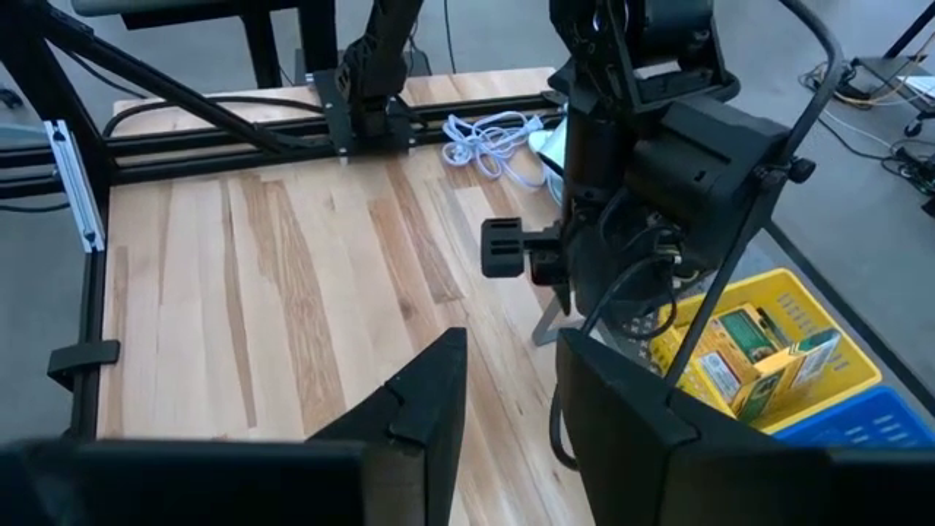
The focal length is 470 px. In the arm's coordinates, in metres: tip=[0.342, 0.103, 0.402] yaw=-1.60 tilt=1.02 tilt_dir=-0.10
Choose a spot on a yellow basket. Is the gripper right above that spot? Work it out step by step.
Yellow basket: pixel (775, 291)
Spot straight below the gripper: below the image
Offset right in the image ≈ 0.300 m
Offset up in the image ≈ 0.196 m
Image right, in the arm's axes = (cos(yaw), sin(yaw)) = (cos(-1.60), sin(-1.60)) = (-0.029, -1.000)
Image up, in the arm's axes = (-sin(yaw), cos(yaw)) = (1.000, -0.029)
Move = offset right * image right + offset up * image up = 0.300 * (-0.029, -1.000) + 0.196 * (1.000, -0.029) = (0.187, -0.306) m
Goal = tip + move = (0.342, 0.103) + (0.187, -0.306) = (0.529, -0.203) m
Length of the move = sqrt(0.187^2 + (-0.306)^2) = 0.359 m
Lined up (within 0.02 m)? 0.359 >= 0.02, so no
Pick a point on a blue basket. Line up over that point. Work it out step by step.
Blue basket: pixel (871, 421)
Spot straight below the gripper: below the image
Offset right in the image ≈ 0.338 m
Offset up in the image ≈ 0.079 m
Image right, in the arm's axes = (cos(yaw), sin(yaw)) = (cos(-1.60), sin(-1.60)) = (-0.029, -1.000)
Image up, in the arm's axes = (-sin(yaw), cos(yaw)) = (1.000, -0.029)
Move = offset right * image right + offset up * image up = 0.338 * (-0.029, -1.000) + 0.079 * (1.000, -0.029) = (0.069, -0.340) m
Goal = tip + move = (0.342, 0.103) + (0.069, -0.340) = (0.411, -0.237) m
Length of the move = sqrt(0.069^2 + (-0.340)^2) = 0.347 m
Lined up before the move (within 0.02 m)? 0.347 >= 0.02, so no
